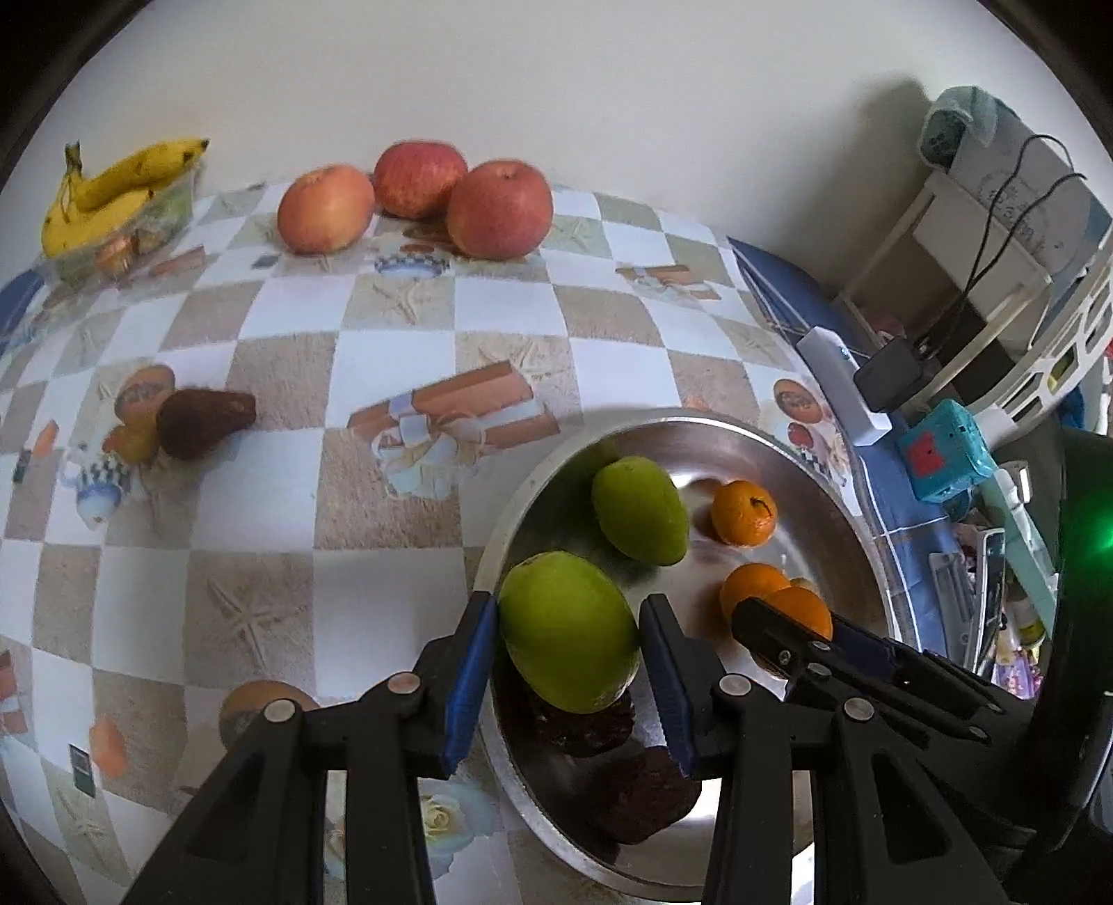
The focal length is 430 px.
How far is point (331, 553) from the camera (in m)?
0.159
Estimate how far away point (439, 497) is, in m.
0.184
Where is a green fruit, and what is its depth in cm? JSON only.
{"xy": [570, 630], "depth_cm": 10.7}
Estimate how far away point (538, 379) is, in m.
0.222
